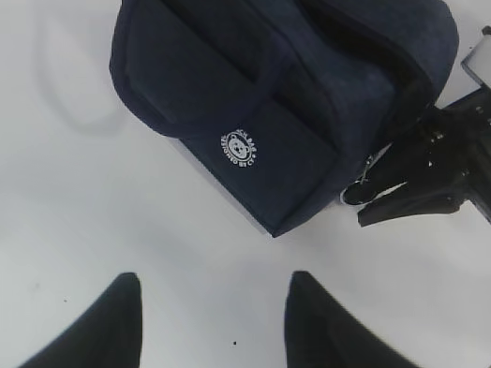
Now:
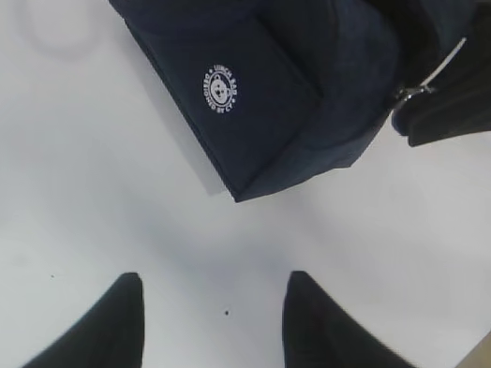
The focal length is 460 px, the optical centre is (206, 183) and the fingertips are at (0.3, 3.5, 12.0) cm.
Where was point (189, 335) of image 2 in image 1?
[195, 360]
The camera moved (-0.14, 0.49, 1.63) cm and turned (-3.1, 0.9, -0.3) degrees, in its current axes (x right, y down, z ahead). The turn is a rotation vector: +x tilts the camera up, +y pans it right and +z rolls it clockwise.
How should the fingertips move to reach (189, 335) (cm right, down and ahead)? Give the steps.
In image 1: (195, 360)
Lens distortion: small
Corrected for the turn = (195, 360) rotated by (3.1, -0.9, 0.3) degrees = (187, 332)
Parallax in y = 332 - 335 = -3 px, too small to triangulate
Depth ~ 34.0 cm
Right of the camera = (x - centre x) * depth / focal length = (189 - 206) * 34.0 / 460 = -1.3 cm
Down from the camera = (y - centre y) * depth / focal length = (335 - 183) * 34.0 / 460 = 11.2 cm
From the fingertips = (right, down, depth) - fingertips = (-1.3, 11.2, 34.0) - (0.3, 3.5, 12.0) = (-1.6, 7.7, 22.0) cm
Between the fingers? no
